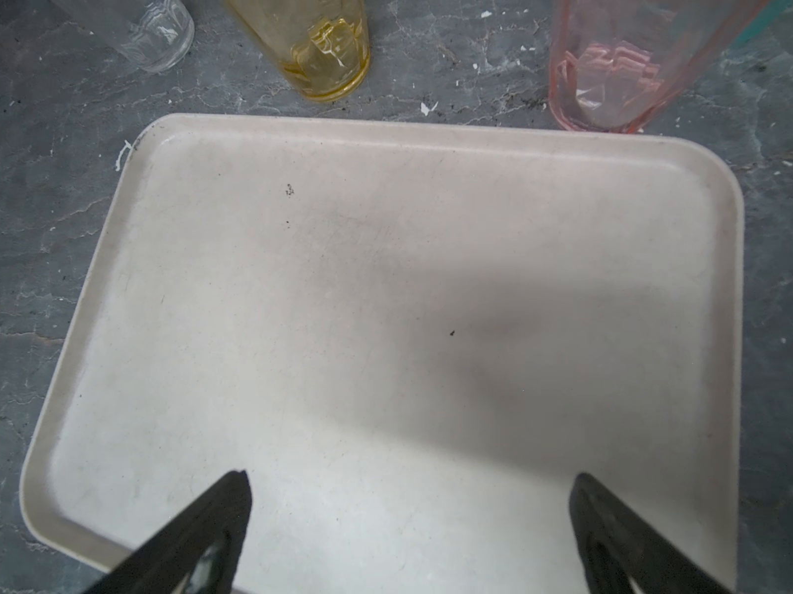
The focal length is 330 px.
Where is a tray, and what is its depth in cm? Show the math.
Pixel: (415, 320)
Endpoints: (62, 348), (739, 372)
Size in the image = √((739 - 62)² + (372 - 348)²) = 677 px
Actual size ≈ 38.8 cm
Distance = focal length · actual size / size in the image = 330 · 38.8 / 677 = 18.9 cm
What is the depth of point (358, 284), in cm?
20.3
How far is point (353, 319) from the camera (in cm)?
19.9
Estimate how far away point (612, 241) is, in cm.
18.0
